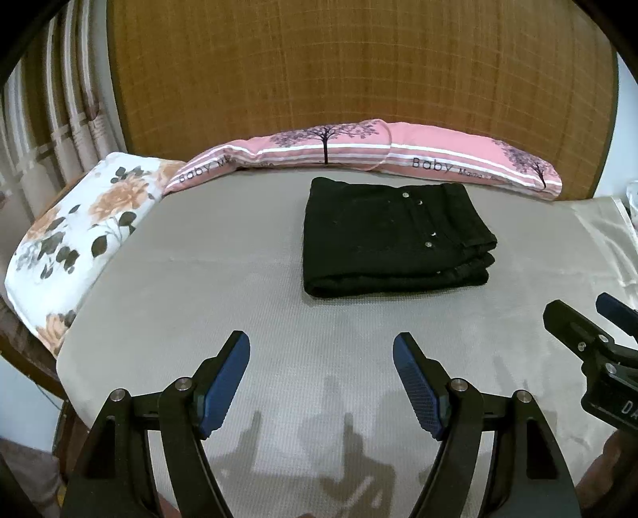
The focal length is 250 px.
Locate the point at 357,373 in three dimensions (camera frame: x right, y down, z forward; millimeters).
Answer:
(38, 103, 228)

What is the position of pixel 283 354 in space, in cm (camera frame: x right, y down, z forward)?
(-3.8, 8.9, 24.8)

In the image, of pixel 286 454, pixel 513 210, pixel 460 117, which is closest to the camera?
pixel 286 454

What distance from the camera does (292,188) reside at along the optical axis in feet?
1.593

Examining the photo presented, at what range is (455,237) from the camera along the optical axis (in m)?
0.296

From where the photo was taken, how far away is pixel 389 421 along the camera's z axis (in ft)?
0.623

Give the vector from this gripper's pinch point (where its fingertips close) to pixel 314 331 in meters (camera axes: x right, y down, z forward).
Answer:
(-0.005, 0.033, 0.135)

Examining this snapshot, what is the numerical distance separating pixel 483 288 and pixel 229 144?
1.978 ft

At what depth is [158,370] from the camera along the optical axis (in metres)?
0.231

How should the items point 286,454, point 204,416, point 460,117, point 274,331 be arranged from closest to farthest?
point 204,416 → point 286,454 → point 274,331 → point 460,117

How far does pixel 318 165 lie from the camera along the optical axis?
1.744ft

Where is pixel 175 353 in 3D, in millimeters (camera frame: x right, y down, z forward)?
(-174, 100, 248)

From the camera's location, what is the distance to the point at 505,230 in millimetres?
368

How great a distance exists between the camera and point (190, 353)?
24.9 centimetres

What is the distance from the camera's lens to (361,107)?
56.5cm

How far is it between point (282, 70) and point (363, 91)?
0.770 ft

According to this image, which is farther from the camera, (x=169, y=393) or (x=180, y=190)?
(x=180, y=190)

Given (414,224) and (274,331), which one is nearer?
(274,331)

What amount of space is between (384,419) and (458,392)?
15.7cm

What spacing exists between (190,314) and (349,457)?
251 mm

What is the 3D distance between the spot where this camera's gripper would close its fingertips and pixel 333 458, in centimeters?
13.5

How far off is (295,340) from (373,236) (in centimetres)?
17.0

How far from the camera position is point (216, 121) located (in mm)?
644

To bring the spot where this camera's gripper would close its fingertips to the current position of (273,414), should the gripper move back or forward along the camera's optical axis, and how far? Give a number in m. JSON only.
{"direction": "forward", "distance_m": 0.071}

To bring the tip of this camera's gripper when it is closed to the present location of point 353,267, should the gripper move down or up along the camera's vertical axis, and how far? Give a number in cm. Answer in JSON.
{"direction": "up", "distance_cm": 3.7}

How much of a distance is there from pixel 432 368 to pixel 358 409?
152 millimetres

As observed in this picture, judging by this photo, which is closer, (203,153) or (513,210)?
(513,210)
